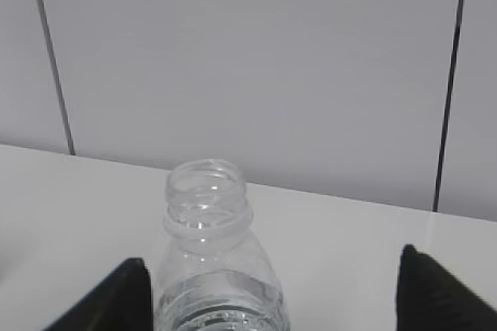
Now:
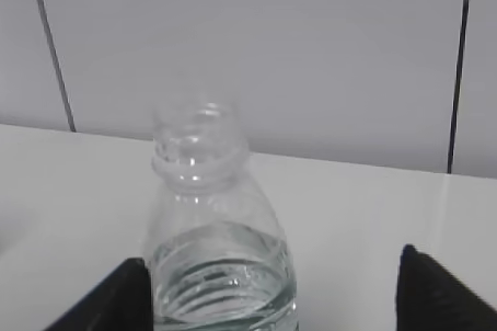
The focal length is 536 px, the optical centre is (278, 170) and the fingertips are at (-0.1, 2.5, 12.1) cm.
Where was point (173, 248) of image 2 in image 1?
[177, 295]
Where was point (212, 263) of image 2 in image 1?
[213, 309]
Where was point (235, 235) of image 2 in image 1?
[235, 282]
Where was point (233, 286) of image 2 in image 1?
out of view
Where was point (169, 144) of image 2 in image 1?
[180, 208]
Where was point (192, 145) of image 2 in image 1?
[201, 211]
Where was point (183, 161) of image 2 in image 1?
[192, 225]
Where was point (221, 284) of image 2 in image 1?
[220, 329]
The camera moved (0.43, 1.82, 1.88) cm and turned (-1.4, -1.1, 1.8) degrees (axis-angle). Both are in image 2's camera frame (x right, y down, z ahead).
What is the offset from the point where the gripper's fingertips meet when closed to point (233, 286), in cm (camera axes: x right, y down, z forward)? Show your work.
In image 1: out of view, so can't triangulate
Depth by eye: about 19.9 cm
Right of the camera = (x - centre x) * depth / focal length = (233 - 278) * 19.9 / 536 = -1.7 cm
Down from the camera = (y - centre y) * depth / focal length = (286 - 170) * 19.9 / 536 = 4.3 cm
Offset = (right, down, depth) - fingertips = (-1.7, 4.3, 19.9) - (-0.1, 2.5, 12.1) = (-1.6, 1.8, 7.8) cm
Between the fingers? no
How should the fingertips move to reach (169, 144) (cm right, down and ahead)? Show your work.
In image 1: (180, 208)
Lens distortion: small
With the camera's turn undone = (180, 208) rotated by (1.4, 1.1, -1.8) degrees = (192, 198)
Parallax in y = 198 - 144 = 54 px
Pixels from centre = 198 - 170 = 28 px
Depth = (focal length * move down - pixels from centre * move ahead) / parallax = (536 * 1.82 - 28 * 1.88) / 54 = (975.52 - 52.64) / 54 = 922.88 / 54 = 17.1 cm
Right of the camera = (x - centre x) * depth / focal length = (169 - 278) * 17.1 / 536 = -3.5 cm
Down from the camera = (y - centre y) * depth / focal length = (144 - 170) * 17.1 / 536 = -0.8 cm
Offset = (right, down, depth) - fingertips = (-3.5, -0.8, 17.1) - (-0.1, 2.5, 12.1) = (-3.4, -3.3, 5.0) cm
Between the fingers? no
